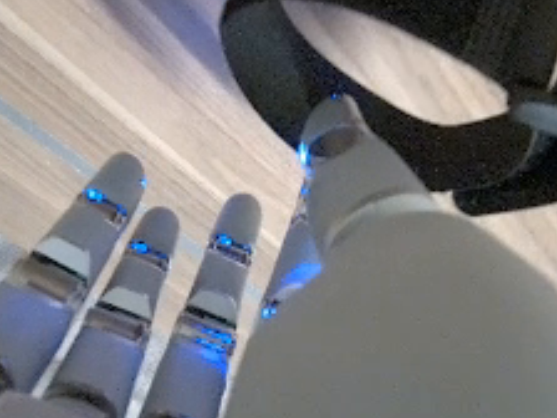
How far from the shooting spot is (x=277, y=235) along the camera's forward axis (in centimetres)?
29.7

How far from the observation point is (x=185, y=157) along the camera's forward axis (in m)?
0.267

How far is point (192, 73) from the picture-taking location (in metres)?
0.213

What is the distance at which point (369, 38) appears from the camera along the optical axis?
0.541 ft

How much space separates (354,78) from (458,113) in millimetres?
34

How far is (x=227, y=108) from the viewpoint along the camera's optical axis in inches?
8.74

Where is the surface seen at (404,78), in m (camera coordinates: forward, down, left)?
(0.174, -0.035, -0.038)

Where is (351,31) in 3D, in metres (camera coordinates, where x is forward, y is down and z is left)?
(0.164, -0.045, -0.020)

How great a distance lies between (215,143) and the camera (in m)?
0.246

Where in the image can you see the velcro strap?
[443, 58]

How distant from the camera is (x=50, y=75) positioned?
0.251m

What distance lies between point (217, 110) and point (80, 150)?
11.3 centimetres

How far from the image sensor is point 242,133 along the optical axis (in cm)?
23.2
